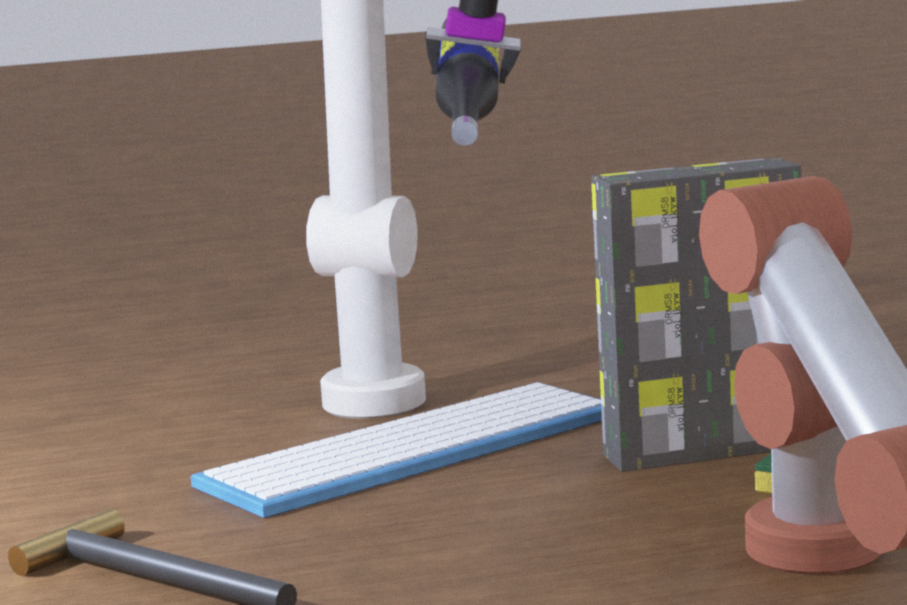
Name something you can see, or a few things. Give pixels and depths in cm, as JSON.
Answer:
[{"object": "bottle", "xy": [466, 86], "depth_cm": 238.4}, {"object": "hammer", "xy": [144, 562], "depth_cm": 168.6}]

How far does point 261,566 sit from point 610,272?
0.430 meters

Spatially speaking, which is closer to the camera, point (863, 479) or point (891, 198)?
point (863, 479)

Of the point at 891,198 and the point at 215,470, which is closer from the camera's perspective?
the point at 215,470

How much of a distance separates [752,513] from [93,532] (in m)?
0.574

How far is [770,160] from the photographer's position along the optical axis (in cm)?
192.0

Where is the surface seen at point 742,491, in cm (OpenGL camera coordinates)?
(26.3, -17.2, -183.3)

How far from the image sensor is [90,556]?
1729 mm

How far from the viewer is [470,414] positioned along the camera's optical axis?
6.774 ft

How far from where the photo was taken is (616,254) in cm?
186.0

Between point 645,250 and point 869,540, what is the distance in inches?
19.66

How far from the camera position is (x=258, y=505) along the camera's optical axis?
1.837 meters

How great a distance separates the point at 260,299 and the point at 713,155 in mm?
1228

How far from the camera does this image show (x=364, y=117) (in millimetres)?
2089

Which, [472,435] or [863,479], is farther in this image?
[472,435]

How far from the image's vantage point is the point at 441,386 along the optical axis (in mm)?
2241

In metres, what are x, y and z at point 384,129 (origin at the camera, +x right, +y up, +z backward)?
(-0.072, 0.181, -2.106)

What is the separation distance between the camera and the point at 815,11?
6.223m
